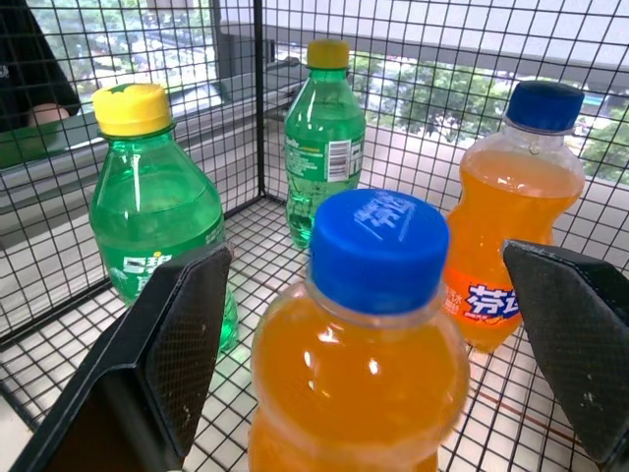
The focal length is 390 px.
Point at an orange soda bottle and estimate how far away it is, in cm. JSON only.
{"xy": [365, 344], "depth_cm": 8.6}
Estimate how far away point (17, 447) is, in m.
0.19
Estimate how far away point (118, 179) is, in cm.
16.6
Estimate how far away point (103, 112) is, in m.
0.15
